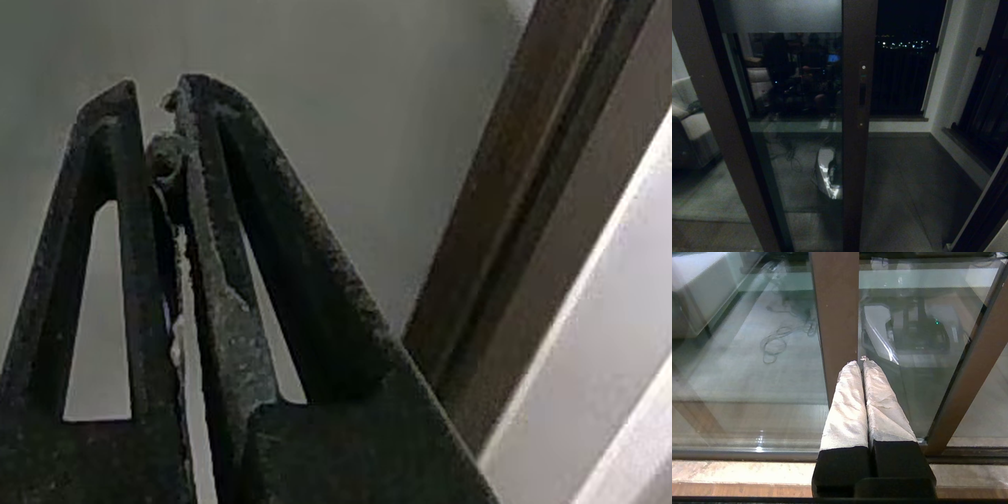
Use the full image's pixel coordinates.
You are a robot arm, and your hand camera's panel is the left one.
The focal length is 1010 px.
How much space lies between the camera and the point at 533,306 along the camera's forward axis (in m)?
0.754

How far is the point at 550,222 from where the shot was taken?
70.3 cm

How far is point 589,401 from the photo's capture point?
0.762m

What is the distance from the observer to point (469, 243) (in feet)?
2.607

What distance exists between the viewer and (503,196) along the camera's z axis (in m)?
0.747

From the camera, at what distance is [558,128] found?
68.5 cm

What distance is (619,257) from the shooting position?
0.693m
